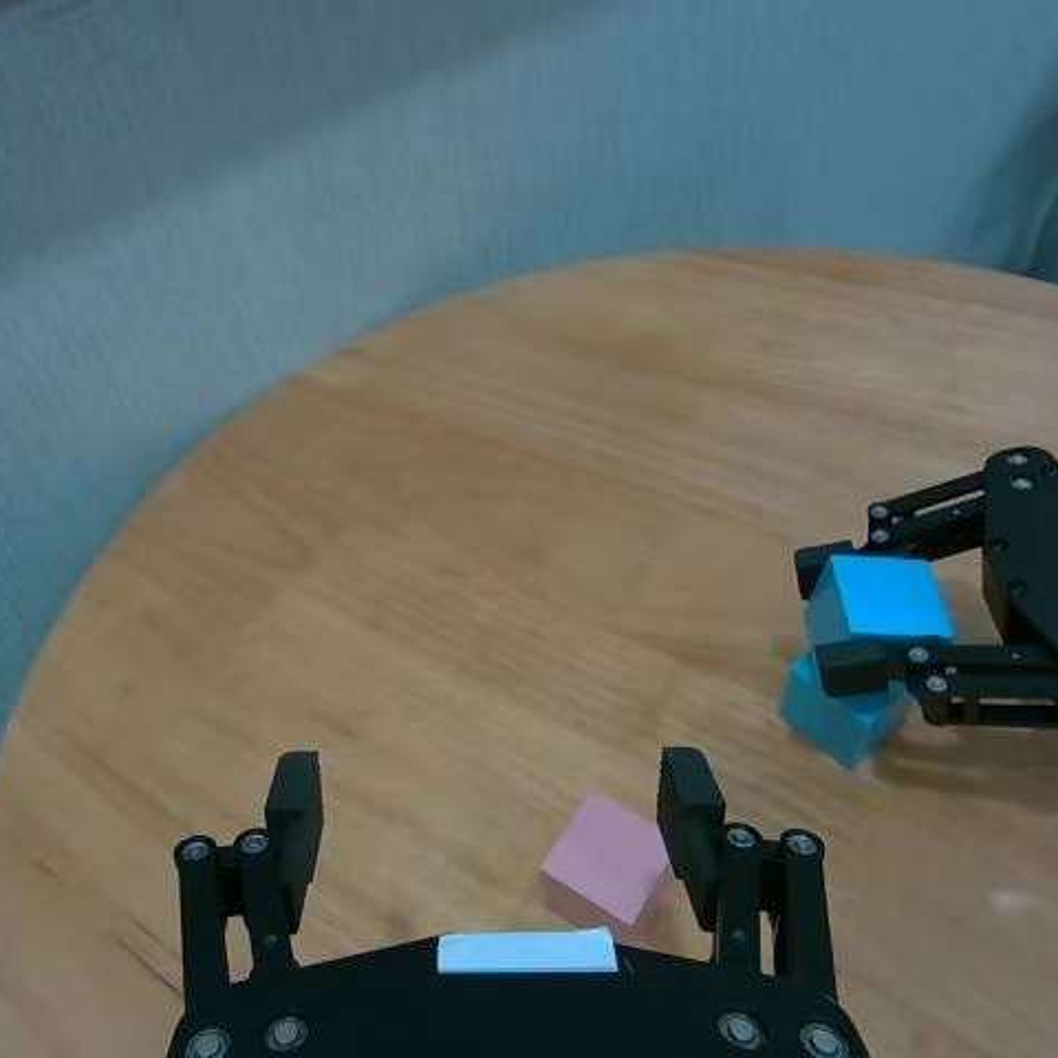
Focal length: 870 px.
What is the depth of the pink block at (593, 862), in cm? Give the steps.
Real size ≈ 3.1 cm
Opposite edges: (556, 844), (654, 893)
Apparent size = sqrt((654 - 556)^2 + (893 - 844)^2) = 110 px
Distance from the camera = focal length * real size / apparent size = 870 * 3.1 / 110 = 24.5 cm
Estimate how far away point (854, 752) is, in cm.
28.2
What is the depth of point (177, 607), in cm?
38.9
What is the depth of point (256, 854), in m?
0.141
